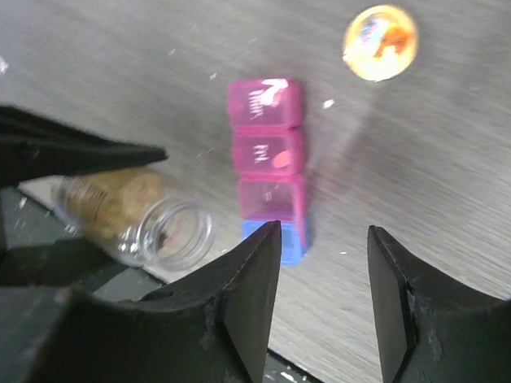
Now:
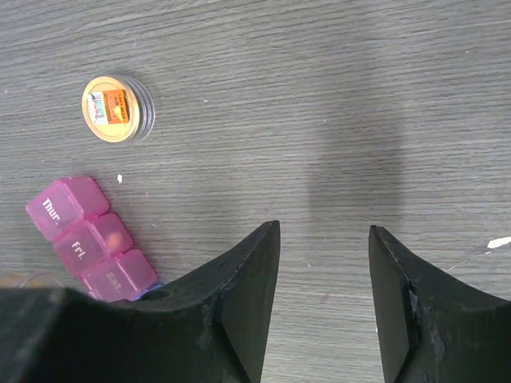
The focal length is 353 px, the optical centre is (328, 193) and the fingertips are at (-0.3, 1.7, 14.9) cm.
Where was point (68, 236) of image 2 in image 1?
[258, 135]
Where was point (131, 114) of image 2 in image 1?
[398, 59]
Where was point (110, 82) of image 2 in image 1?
[402, 19]
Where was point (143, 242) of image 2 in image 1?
[310, 172]
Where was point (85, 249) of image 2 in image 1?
[270, 156]
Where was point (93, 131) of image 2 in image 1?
[345, 53]
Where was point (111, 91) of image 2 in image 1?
[399, 31]
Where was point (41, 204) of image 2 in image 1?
[248, 91]
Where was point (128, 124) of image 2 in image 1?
[383, 65]
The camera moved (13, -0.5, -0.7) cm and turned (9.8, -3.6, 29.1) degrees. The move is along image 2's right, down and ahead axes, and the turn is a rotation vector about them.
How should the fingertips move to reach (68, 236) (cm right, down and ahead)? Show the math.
In image 1: (258, 135)
Lens distortion: small
With the camera's turn undone = (258, 135) rotated by (-9.8, 3.6, -29.1) degrees = (276, 229)
Parallax in x = 276 - 68 = 208 px
Pixels from centre = 276 - 328 = -52 px
Depth = (focal length · move right - pixels from centre · move ahead) / parallax = (353 · 13 - (-52) · (-0.7)) / 208 = (4589 - 36.4) / 208 = 4552.6 / 208 = 21.9 cm
Right of the camera ≈ -16.3 cm
Down from the camera ≈ 2.7 cm
From the fingertips = (right, down, depth) - fingertips = (-16.3, 2.7, 21.9) - (-0.3, 1.7, 14.9) = (-16.0, 1.0, 7.0) cm
Between the fingers? no
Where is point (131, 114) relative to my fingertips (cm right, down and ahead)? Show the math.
In image 1: (398, 59)
Lens distortion: small
With the camera's turn undone = (398, 59) rotated by (-9.8, 3.6, -29.1) degrees = (360, 100)
Parallax in x = 360 - 131 = 229 px
Pixels from centre = 360 - 328 = 32 px
Depth = (focal length · move right - pixels from centre · move ahead) / parallax = (353 · 13 - 32 · (-0.7)) / 229 = (4589 - (-22.4)) / 229 = 4611.4 / 229 = 20.1 cm
Right of the camera = (x - centre x) · depth / focal length = (131 - 328) · 20.1 / 353 = -11.2 cm
Down from the camera = (y - centre y) · depth / focal length = (114 - 193) · 20.1 / 353 = -4.5 cm
From the fingertips = (right, down, depth) - fingertips = (-11.2, -4.5, 20.1) - (-0.3, 1.7, 14.9) = (-10.9, -6.2, 5.2) cm
Between the fingers? no
